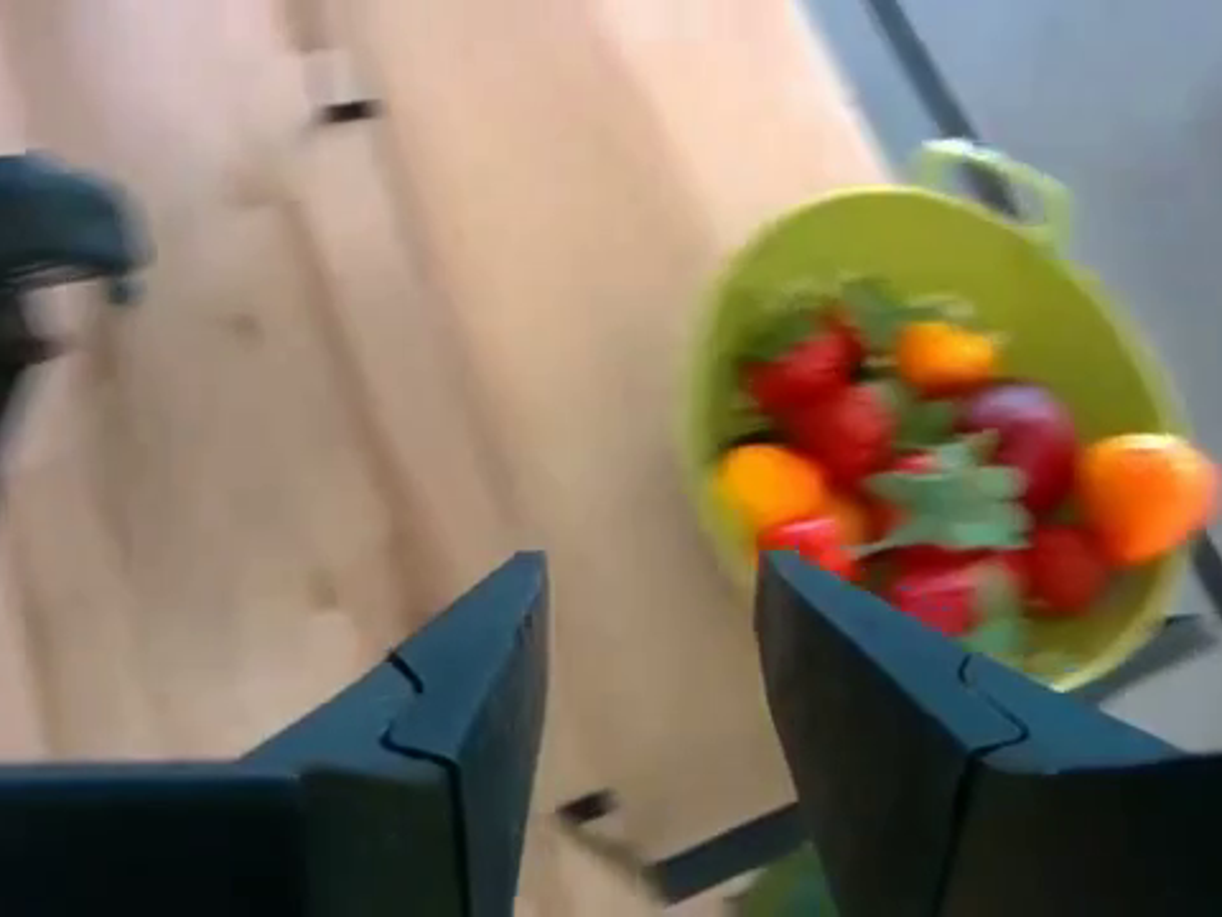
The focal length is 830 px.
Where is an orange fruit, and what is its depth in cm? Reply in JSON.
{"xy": [1146, 480], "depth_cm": 21.9}
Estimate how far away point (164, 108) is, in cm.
45.6
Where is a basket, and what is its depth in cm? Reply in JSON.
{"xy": [905, 233], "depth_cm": 26.3}
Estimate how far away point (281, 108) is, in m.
0.470
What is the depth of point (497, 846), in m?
0.073
